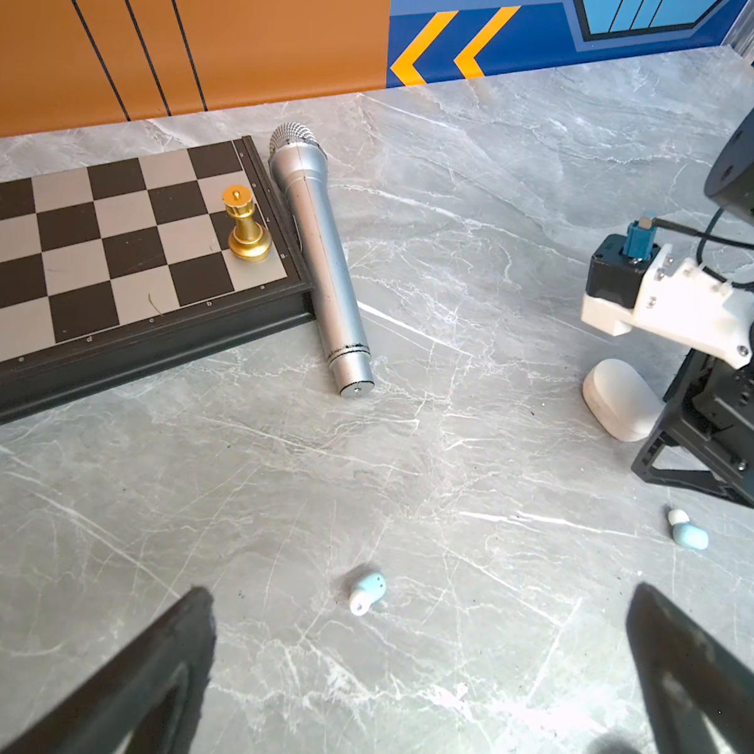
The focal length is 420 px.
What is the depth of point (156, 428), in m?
0.28
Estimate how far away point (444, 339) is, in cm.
34.0
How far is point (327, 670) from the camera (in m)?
0.24
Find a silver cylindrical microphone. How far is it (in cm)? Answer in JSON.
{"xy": [296, 155], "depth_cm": 34.4}
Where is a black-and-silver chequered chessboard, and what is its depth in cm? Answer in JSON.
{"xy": [16, 294], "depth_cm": 26.7}
